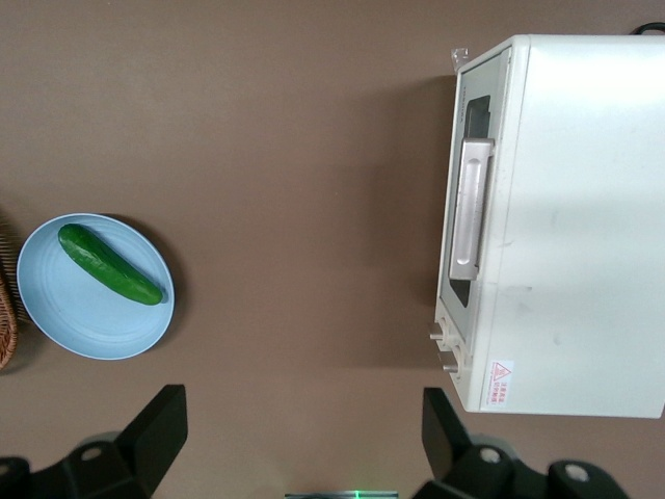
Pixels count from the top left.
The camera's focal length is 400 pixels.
Q1. To keep the oven seen at (572, 230) in the shot while discarding one half, left or right, which half goes?
A1. left

Q2. If this photo were mirrored top-to-bottom, would the handle seen at (469, 208) appear on the left or right of the oven seen at (572, 230)?
A2. left

Q3. Turning the image 90 degrees clockwise, in which half would the handle seen at (469, 208) land, top or bottom?
A3. bottom

